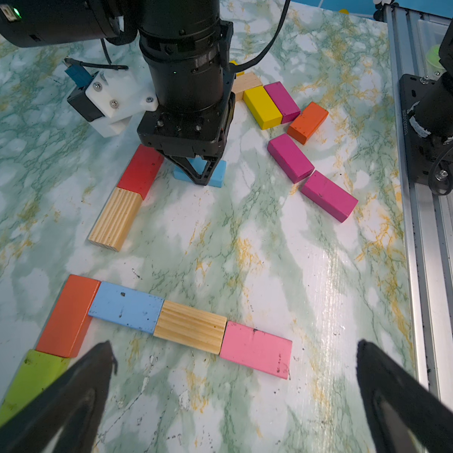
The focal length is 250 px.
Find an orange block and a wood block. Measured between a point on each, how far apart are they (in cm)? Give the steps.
Orange block: pixel (63, 335), depth ≈ 21.2 cm
Wood block: pixel (188, 326), depth ≈ 22.4 cm
Offset across the image ≈ 10.4 cm
Depth offset = 22.4 − 21.2 = 1.2 cm
Straight-line distance = √(offset across the image² + depth offset²) = √(10.4² + 1.2²) = 10.5 cm
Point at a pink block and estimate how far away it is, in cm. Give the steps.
Location: (256, 350)
Opposite edges: (223, 338), (289, 360)
Apparent span = √((289 − 223)² + (360 − 338)²) = 70 px
True span ≈ 5.9 cm
Depth = focal length × true span ÷ apparent span = 250 × 5.9 ÷ 70 = 21.1 cm
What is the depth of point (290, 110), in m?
0.350
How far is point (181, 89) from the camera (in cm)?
18.9
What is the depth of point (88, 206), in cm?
28.1
